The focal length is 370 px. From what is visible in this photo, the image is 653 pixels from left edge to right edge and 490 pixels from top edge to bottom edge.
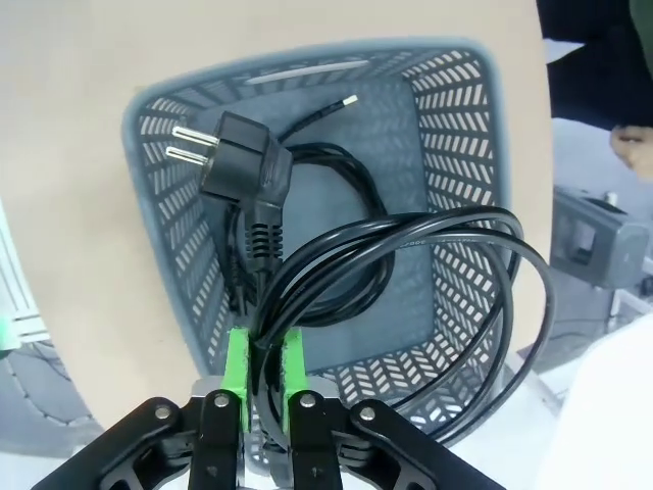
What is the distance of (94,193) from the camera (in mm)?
293

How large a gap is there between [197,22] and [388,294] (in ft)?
1.032

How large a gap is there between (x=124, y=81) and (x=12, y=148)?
5.53 inches

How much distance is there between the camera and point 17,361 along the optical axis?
4.062ft

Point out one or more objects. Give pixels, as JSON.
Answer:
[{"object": "chunky angled plug", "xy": [240, 154]}, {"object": "held cable", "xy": [270, 292]}]

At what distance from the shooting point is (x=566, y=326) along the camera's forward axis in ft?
5.159

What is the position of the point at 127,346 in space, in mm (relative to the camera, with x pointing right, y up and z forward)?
(-212, -97, 348)

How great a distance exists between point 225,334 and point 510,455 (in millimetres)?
1413

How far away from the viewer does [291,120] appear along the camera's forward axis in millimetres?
300

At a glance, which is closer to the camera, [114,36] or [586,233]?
[114,36]

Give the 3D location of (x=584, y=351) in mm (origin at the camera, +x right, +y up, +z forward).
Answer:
(1424, -536, 1666)

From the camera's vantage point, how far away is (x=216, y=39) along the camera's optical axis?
27.0 centimetres

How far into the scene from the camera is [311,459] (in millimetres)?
77

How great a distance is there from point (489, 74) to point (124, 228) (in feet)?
1.053

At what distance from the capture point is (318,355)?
1.260 feet

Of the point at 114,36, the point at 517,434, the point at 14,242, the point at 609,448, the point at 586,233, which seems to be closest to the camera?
the point at 114,36

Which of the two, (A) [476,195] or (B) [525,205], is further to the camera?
(B) [525,205]

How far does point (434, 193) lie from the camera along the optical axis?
1.062 ft
